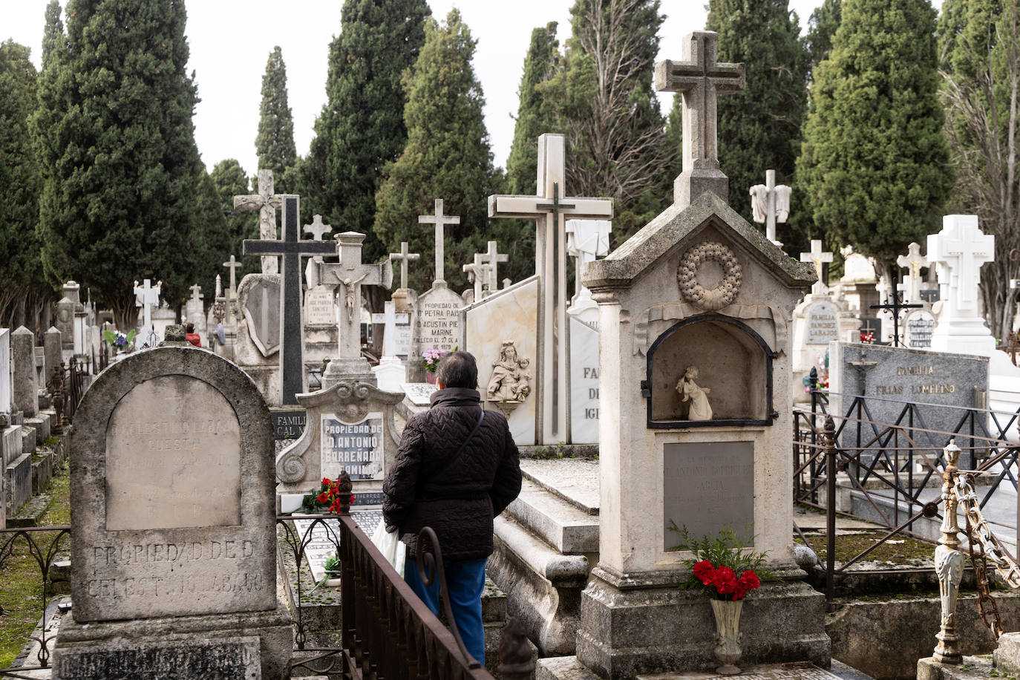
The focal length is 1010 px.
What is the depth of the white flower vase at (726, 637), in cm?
514.8
